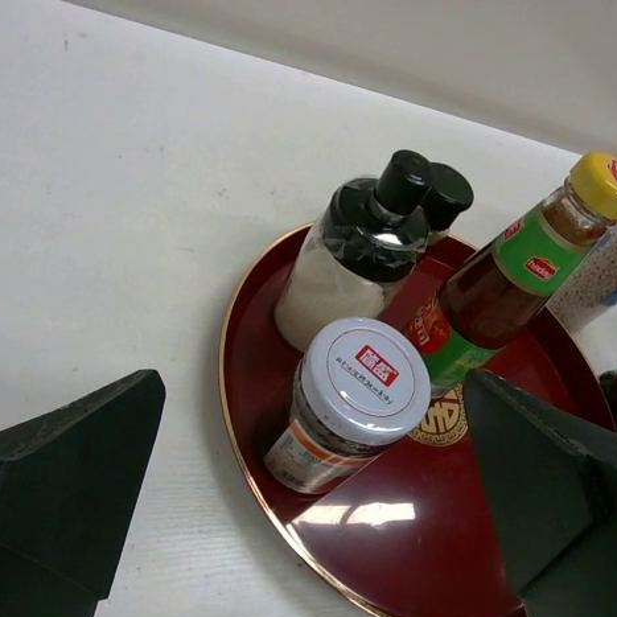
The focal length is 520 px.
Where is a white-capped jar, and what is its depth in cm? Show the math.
Pixel: (361, 383)
Edges: (294, 384), (400, 437)
Apparent size = √((400 − 294)² + (437 − 384)²) = 119 px
Actual size ≈ 5.3 cm
Depth = focal length × actual size / apparent size = 520 × 5.3 / 119 = 23.2 cm
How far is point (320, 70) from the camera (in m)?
0.584
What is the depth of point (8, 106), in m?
0.370
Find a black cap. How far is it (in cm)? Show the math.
Pixel: (403, 185)
Edges: (387, 210), (421, 155)
Apparent size = √((421 − 387)² + (210 − 155)²) = 65 px
Actual size ≈ 3.1 cm
Depth = focal length × actual size / apparent size = 520 × 3.1 / 65 = 24.8 cm
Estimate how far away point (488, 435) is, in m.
0.128
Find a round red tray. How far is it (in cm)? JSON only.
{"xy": [399, 538], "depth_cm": 29.8}
